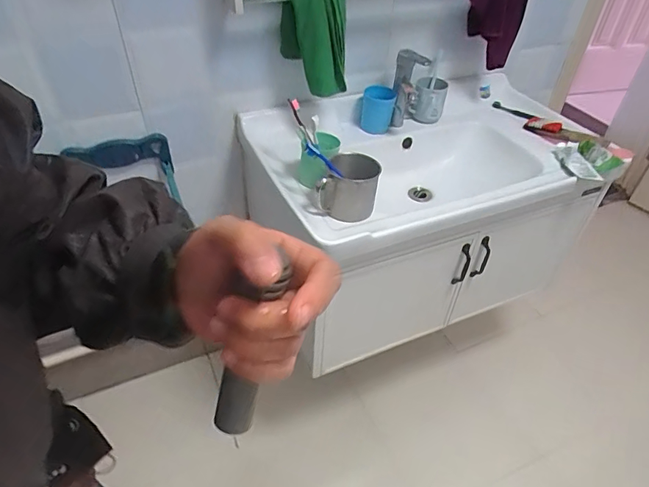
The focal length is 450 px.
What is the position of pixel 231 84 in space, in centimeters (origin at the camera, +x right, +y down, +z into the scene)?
(-20.8, -35.6, 100.8)

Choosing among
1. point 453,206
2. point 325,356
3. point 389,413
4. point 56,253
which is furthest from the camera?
point 389,413

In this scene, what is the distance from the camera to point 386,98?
1010mm

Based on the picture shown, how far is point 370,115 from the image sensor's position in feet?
3.558

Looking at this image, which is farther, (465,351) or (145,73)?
(465,351)

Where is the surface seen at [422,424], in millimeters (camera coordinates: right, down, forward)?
(322, 593, 1467)

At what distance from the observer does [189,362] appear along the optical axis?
1.444 m

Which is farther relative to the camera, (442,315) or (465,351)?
(465,351)

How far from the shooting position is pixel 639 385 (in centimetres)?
145.9

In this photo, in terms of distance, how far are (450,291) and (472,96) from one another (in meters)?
0.551

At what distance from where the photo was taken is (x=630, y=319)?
1.554 m

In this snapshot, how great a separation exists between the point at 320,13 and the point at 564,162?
0.617 meters

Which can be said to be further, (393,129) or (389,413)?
(389,413)

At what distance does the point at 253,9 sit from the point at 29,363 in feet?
2.552

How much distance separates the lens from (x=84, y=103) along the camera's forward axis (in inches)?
35.86

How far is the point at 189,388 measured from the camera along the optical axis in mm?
1389

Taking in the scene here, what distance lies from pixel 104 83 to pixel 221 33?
257mm

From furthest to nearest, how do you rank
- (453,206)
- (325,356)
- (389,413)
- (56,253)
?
(389,413), (325,356), (453,206), (56,253)

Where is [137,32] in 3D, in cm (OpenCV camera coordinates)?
(-36.1, -40.6, 87.2)

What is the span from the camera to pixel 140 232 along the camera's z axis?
32.8cm

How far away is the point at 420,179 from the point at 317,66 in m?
0.396

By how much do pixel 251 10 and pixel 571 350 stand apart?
147.0cm

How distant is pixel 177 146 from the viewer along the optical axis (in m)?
1.015
